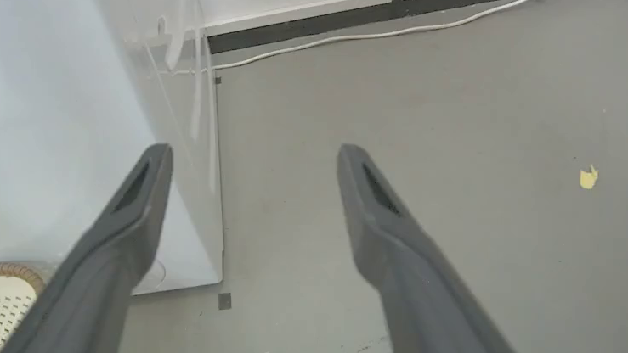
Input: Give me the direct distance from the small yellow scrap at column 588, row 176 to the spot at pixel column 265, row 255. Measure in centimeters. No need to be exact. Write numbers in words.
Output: Forty-five centimetres.
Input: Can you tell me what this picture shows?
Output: Two grey gripper fingers reach out over a plain grey surface, with a glossy white object on the left, a pale cable along the top and a small yellow scrap on the right.
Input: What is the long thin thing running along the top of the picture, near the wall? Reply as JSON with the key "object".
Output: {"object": "white cable"}
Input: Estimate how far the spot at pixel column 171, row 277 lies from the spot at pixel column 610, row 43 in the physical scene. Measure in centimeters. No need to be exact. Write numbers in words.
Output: Eighty-four centimetres.
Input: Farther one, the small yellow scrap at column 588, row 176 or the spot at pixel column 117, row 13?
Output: The small yellow scrap at column 588, row 176.
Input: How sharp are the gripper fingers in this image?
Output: Somewhat blurry
